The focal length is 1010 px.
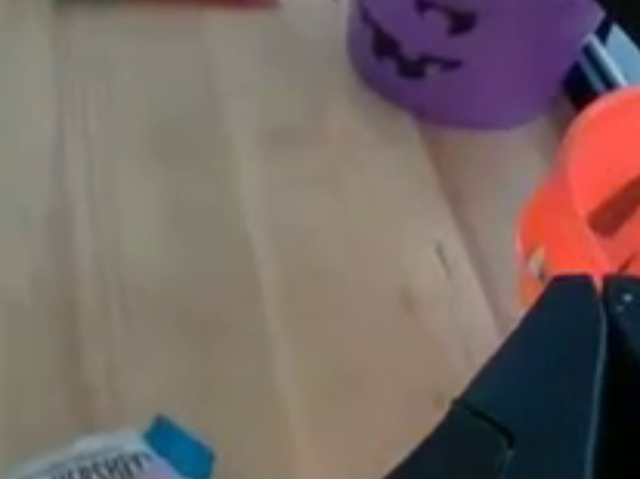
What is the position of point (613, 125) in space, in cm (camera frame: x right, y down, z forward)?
(9.5, -3.6, 31.3)

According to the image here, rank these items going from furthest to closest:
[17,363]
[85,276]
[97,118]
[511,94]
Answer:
[511,94] → [97,118] → [85,276] → [17,363]

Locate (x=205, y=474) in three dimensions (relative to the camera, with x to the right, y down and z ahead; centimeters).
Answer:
(-3.0, 6.7, 30.7)

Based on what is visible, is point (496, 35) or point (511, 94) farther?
point (511, 94)

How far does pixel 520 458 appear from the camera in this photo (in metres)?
0.066

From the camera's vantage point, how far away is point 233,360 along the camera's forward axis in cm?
35.7

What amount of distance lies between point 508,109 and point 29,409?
255 millimetres

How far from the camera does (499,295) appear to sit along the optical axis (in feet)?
1.324

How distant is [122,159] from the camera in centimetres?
41.9

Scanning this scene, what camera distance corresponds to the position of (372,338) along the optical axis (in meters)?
0.376

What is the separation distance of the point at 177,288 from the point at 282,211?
0.197ft

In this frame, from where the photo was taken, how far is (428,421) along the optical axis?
352 mm

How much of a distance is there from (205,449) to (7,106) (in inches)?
7.30

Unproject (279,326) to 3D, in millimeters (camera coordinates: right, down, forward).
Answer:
(-12, 30, 372)

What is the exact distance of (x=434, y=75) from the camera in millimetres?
458

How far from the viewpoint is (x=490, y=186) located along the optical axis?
452mm

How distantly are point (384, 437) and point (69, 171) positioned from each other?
0.161m

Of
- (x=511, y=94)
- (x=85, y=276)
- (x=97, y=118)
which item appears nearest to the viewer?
(x=85, y=276)

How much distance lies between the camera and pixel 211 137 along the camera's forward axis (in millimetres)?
440

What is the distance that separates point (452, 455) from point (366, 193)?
14.42 inches

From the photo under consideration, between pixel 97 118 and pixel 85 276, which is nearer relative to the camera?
pixel 85 276

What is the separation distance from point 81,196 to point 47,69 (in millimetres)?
80
